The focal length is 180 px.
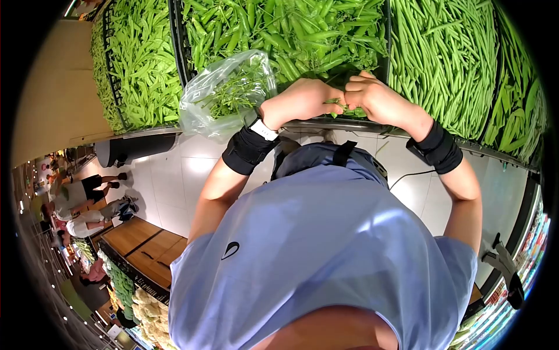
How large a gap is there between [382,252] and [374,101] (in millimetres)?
211

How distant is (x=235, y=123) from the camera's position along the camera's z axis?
32.3 centimetres

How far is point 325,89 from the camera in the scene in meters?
0.262

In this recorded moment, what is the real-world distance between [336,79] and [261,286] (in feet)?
1.336

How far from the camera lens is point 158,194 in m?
1.921

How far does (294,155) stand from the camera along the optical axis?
42.8 centimetres

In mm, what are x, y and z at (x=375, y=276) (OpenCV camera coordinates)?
(90, 103, 136)

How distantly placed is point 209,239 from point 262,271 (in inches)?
4.29

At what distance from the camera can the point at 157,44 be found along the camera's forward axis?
1.101 ft

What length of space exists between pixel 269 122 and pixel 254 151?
0.055 m

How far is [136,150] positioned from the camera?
3.842 ft

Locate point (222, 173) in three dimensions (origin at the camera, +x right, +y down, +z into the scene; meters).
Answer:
(-0.109, 0.004, 0.307)

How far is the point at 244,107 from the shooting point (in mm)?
366

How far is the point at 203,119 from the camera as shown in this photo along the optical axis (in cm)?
30.0

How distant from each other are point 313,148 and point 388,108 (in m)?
0.221

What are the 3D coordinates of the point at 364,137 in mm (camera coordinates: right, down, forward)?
(593, -250, 1201)

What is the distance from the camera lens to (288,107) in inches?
10.57
